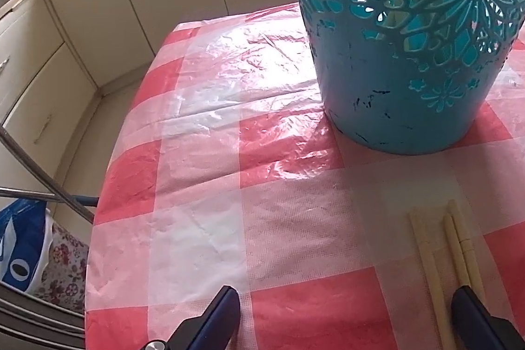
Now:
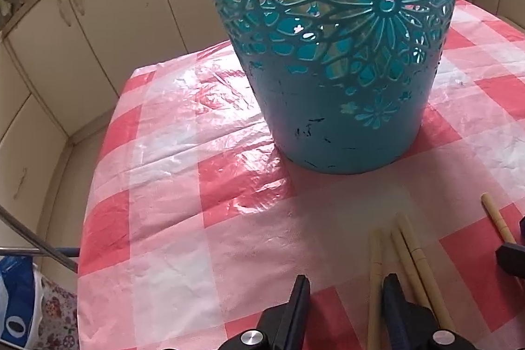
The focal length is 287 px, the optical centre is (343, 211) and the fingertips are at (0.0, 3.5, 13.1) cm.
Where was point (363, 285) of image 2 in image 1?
[404, 269]
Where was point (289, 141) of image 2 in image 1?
[344, 110]
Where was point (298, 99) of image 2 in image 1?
[366, 66]
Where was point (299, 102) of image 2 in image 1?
[367, 70]
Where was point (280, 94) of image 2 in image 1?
[347, 58]
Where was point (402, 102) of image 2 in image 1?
[468, 89]
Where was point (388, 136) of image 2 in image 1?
[447, 122]
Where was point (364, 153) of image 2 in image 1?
[419, 135]
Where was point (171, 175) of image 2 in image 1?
[209, 130]
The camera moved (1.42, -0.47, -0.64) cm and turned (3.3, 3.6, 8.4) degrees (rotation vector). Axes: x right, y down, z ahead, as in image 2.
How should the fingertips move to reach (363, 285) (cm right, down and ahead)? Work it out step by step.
In image 1: (404, 269)
Lens distortion: small
With the camera's turn undone = (404, 269) rotated by (-3.3, -3.6, -8.4) degrees = (395, 277)
Parallax in x = 395 - 363 = 32 px
Pixels from centre = 395 - 343 = 52 px
Depth = (focal length * move right - pixels from centre * move ahead) / parallax = (287 * 1.42 - 52 * (-0.64)) / 32 = (407.54 - (-33.28)) / 32 = 440.82 / 32 = 13.8 cm
Right of the camera = (x - centre x) * depth / focal length = (363 - 343) * 13.8 / 287 = 1.0 cm
Down from the camera = (y - centre y) * depth / focal length = (285 - 211) * 13.8 / 287 = 3.6 cm
From the fingertips = (right, down, depth) - fingertips = (1.0, 3.6, 13.8) - (0.0, 3.5, 13.1) = (1.0, 0.1, 0.7) cm
Between the fingers? maybe
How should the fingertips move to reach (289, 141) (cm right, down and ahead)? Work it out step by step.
In image 1: (344, 110)
Lens distortion: small
With the camera's turn undone = (344, 110) rotated by (-3.3, -3.6, -8.4) degrees = (313, 130)
Parallax in x = 313 - 289 = 24 px
Pixels from centre = 313 - 343 = -30 px
Depth = (focal length * move right - pixels from centre * move ahead) / parallax = (287 * 1.42 - (-30) * (-0.64)) / 24 = (407.54 - 19.2) / 24 = 388.34 / 24 = 16.2 cm
Right of the camera: about -3.2 cm
Down from the camera: about -4.1 cm
From the fingertips = (right, down, depth) - fingertips = (-3.2, -4.1, 16.2) - (0.0, 3.5, 13.1) = (-3.2, -7.6, 3.1) cm
Between the fingers? no
